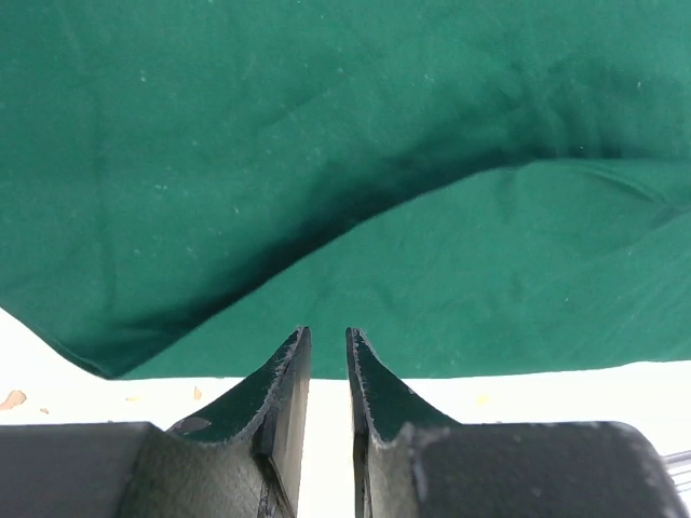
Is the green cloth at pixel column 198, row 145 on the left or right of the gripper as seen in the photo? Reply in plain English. For the green cloth at pixel column 198, row 145, it's left.
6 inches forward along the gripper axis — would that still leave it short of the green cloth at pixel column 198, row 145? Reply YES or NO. NO.
